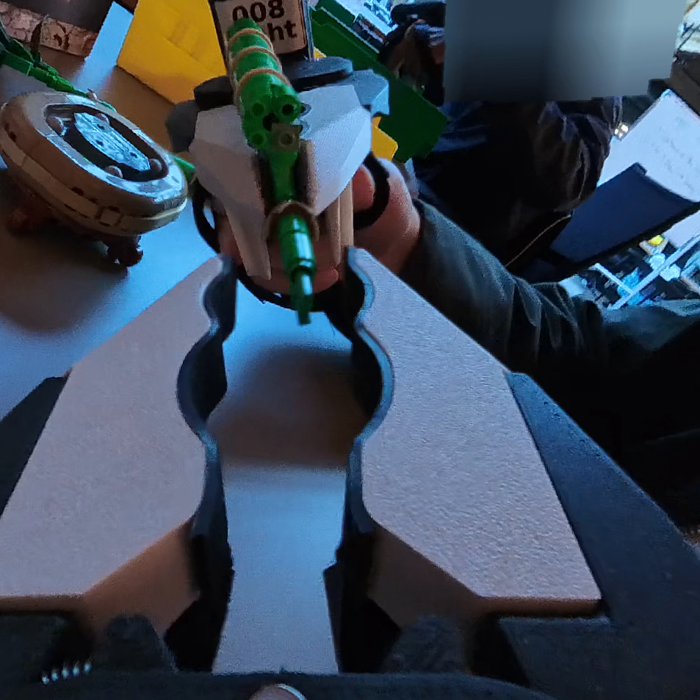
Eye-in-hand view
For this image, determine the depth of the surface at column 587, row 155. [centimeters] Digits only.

112.7

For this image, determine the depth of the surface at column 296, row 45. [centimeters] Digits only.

27.5

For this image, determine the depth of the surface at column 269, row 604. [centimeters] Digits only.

23.9

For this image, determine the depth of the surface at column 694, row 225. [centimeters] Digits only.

394.0

